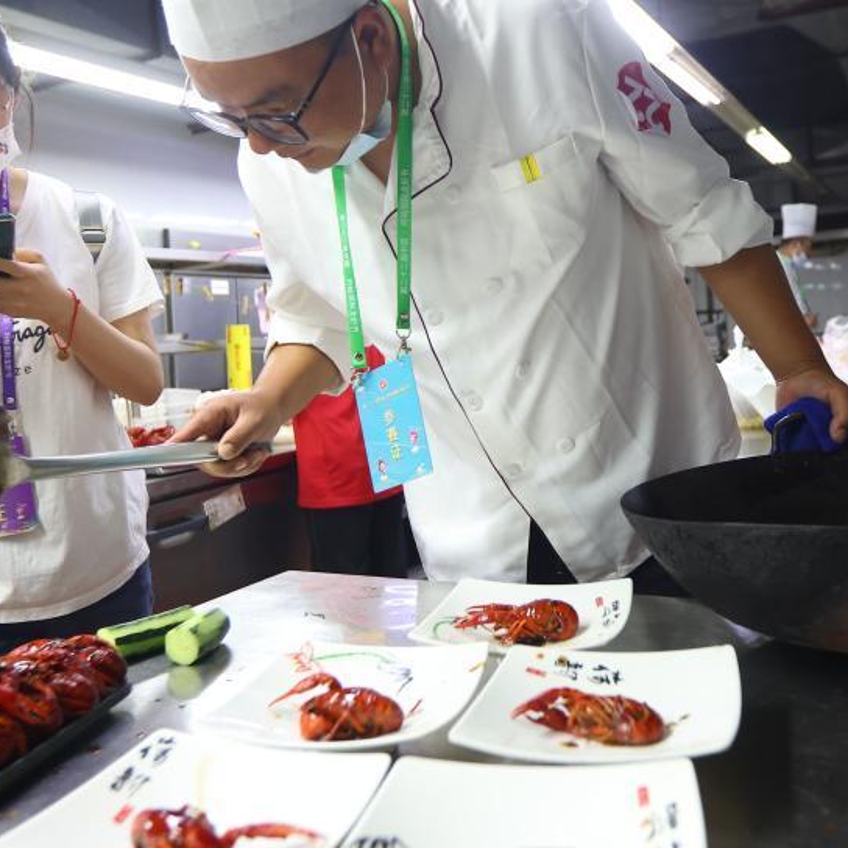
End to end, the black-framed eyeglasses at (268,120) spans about 6.1 inches.
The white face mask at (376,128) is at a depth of 45.0 inches.
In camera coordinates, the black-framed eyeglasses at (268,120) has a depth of 42.1 inches.
